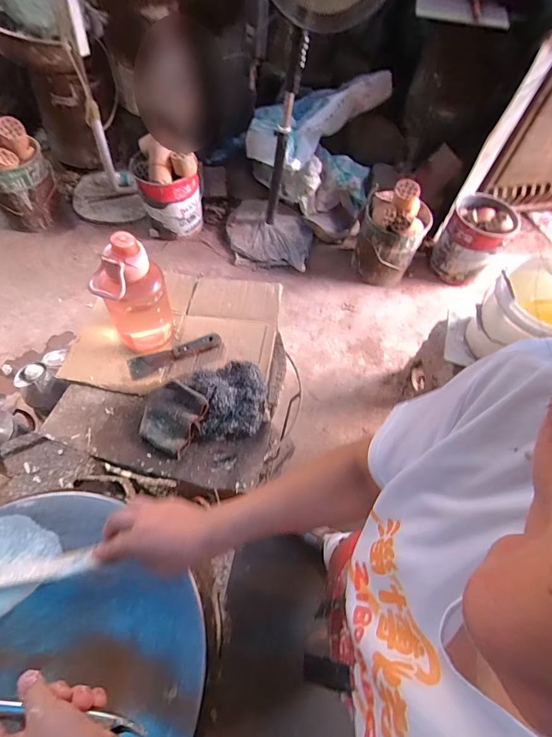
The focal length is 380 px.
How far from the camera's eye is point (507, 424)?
0.23 metres

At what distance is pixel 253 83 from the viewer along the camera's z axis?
1967mm

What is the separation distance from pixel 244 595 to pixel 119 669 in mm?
920

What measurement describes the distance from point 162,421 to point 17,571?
28.7 centimetres

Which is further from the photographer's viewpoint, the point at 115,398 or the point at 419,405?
the point at 115,398

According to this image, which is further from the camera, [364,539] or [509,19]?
[509,19]

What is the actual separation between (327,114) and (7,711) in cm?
215.8

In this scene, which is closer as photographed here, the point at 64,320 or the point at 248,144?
the point at 64,320

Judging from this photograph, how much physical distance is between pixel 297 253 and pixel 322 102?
69.3cm

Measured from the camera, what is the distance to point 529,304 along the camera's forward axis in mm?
1120

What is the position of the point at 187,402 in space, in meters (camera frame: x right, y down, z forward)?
(-0.154, 0.060, 0.658)

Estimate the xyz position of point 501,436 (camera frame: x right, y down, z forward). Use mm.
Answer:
(136, 41, 230)

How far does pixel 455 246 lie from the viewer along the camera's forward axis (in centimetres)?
177.4

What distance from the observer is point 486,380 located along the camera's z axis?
0.25m

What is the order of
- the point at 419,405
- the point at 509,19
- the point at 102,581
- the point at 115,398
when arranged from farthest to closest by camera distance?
the point at 509,19
the point at 115,398
the point at 102,581
the point at 419,405

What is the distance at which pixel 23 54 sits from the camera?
5.735ft

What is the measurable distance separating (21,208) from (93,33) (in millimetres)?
927

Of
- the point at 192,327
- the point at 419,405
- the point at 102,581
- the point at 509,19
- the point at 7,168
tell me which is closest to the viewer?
the point at 419,405

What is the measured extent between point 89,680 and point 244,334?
57.3 centimetres

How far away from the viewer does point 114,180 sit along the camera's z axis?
2084mm

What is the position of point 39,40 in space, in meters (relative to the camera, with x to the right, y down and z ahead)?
(-1.048, -1.452, 1.682)

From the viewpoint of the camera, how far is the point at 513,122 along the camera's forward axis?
1698mm

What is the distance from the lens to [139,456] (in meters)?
0.66
